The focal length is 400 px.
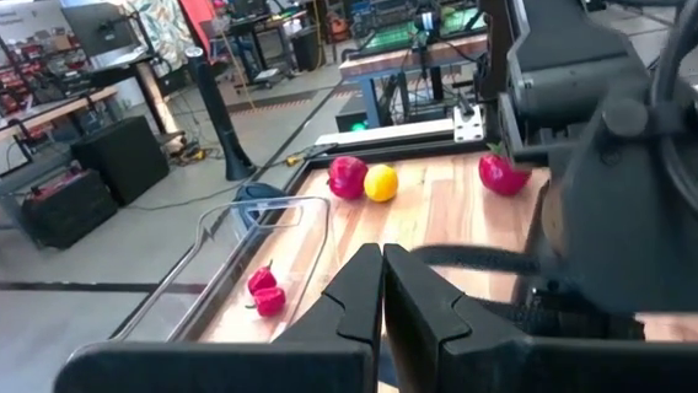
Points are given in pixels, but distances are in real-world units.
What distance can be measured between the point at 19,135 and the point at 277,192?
10.708 ft

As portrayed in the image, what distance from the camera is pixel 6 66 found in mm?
3270

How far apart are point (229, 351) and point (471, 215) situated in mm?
527

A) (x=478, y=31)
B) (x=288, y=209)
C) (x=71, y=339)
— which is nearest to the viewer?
(x=288, y=209)

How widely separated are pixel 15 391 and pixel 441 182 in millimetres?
2058

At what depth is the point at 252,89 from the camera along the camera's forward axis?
5.48 meters

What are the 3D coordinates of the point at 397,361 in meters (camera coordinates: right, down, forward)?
(0.011, 0.036, 0.086)

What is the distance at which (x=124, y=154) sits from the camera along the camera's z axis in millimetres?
3234

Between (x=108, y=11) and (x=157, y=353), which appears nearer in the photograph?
(x=157, y=353)

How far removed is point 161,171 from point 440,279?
3868mm

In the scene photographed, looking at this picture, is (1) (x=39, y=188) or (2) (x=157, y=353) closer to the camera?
(2) (x=157, y=353)

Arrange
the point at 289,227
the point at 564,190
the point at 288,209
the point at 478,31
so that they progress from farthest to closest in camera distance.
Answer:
the point at 478,31
the point at 288,209
the point at 289,227
the point at 564,190

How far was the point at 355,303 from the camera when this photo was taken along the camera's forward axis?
2.76 inches

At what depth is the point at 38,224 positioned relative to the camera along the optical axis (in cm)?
276.4

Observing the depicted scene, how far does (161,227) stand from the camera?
2738 mm

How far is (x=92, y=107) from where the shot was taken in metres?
3.32

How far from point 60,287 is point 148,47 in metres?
2.44

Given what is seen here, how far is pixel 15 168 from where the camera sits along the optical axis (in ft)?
10.00

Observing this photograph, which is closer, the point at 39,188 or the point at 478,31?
the point at 478,31

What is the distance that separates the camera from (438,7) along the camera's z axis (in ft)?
5.24

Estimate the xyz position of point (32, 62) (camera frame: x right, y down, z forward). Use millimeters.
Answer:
(-2699, -1147, 3344)

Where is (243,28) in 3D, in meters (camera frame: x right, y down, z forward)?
(-1.360, -2.170, 5.116)

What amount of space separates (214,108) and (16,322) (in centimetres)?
183.2
